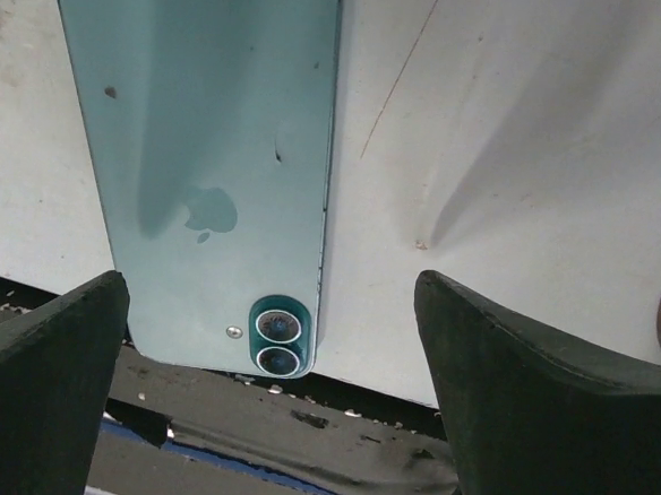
fingertip plane to the phone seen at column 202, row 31 (cm): 4
